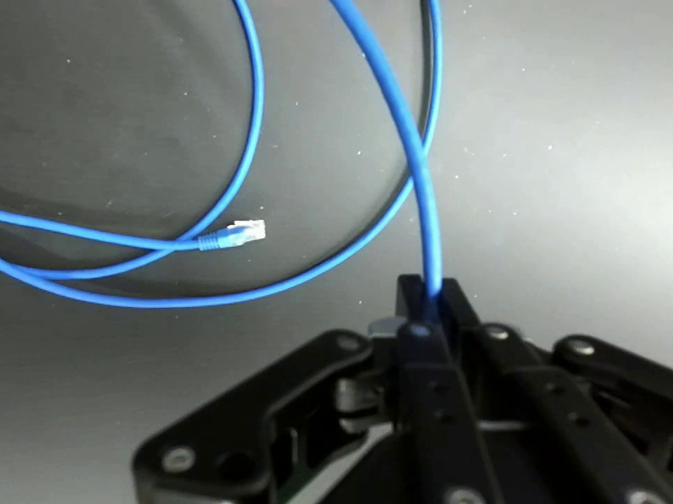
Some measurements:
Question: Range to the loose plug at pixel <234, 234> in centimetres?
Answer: 32.8

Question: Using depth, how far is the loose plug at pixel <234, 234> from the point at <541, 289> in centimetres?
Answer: 22.6

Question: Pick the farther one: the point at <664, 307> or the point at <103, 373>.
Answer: point at <664, 307>

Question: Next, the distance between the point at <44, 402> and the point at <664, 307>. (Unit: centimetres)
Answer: 45.6

